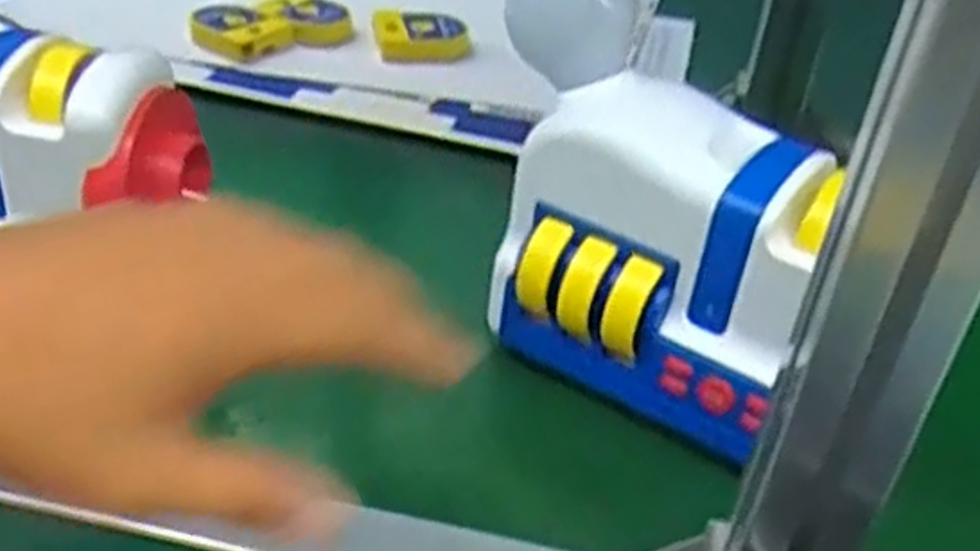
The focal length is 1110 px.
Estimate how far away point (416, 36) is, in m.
0.881
